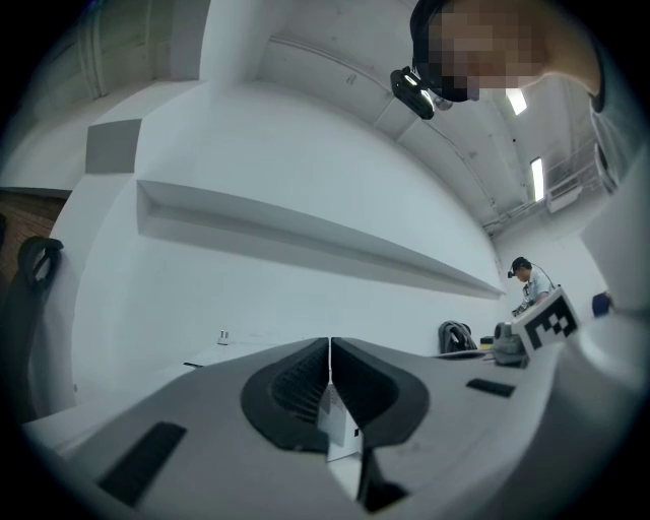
Measured from the camera, the farther of pixel <388, 268> and pixel <396, 331> is pixel <388, 268>.
Of the two, pixel <451, 334> and pixel <244, 233>, the one nearest the camera is pixel <244, 233>.
Along the camera's viewing axis, pixel <200, 256> is forty-eight centimetres out.
Relative to the camera, pixel <413, 306> sits at a depth of eighty-five centimetres.
The camera's distance to pixel <415, 289> comes out to ninety-one centimetres.
